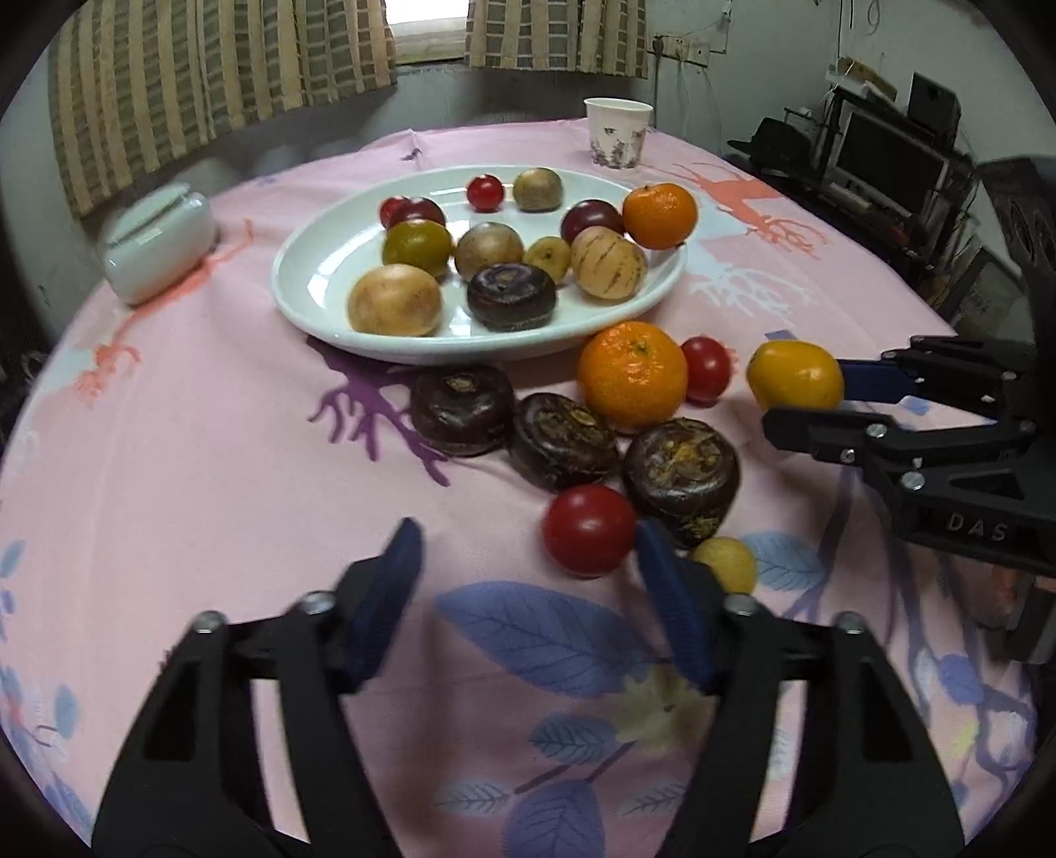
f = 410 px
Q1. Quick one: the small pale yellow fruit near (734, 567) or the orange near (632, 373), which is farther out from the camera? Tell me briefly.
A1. It's the orange.

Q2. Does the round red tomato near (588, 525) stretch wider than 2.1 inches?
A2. no

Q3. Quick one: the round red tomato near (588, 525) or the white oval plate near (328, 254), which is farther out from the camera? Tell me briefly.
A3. The white oval plate is farther.

